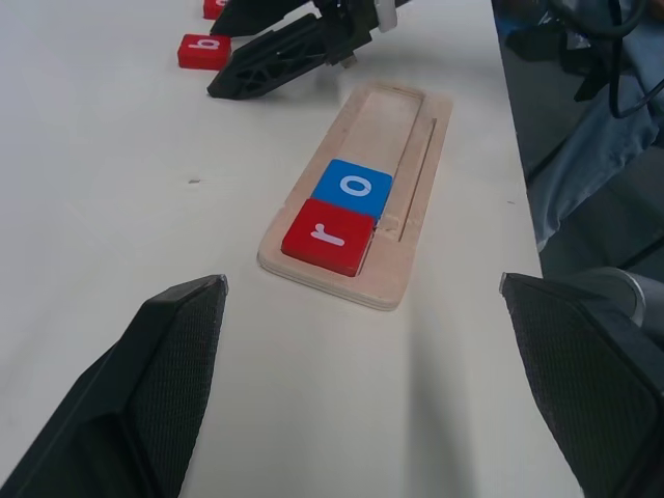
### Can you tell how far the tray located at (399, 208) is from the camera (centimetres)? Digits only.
17.9

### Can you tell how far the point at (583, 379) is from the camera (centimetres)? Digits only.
7.1

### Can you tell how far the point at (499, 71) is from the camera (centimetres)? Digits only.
29.2

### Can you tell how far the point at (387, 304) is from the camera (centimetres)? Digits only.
14.9

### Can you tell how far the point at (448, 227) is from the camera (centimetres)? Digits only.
18.6

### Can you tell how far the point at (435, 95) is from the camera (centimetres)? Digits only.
24.8

